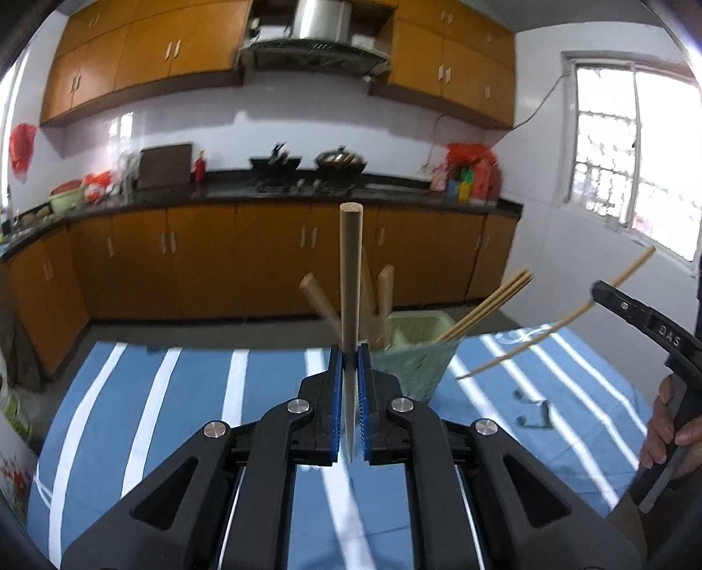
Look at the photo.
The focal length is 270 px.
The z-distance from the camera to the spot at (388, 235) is 1536 mm.
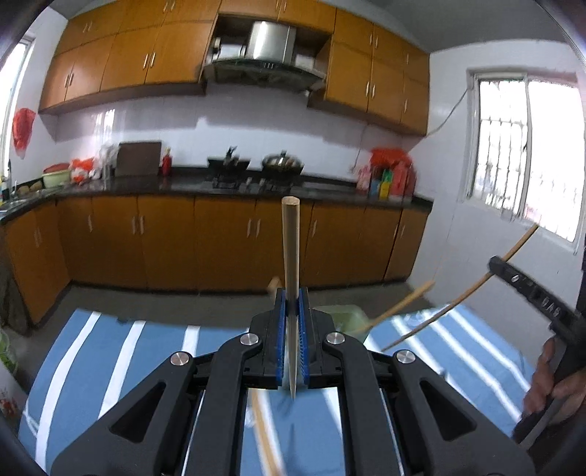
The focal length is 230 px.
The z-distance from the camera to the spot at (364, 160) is 2086 mm.
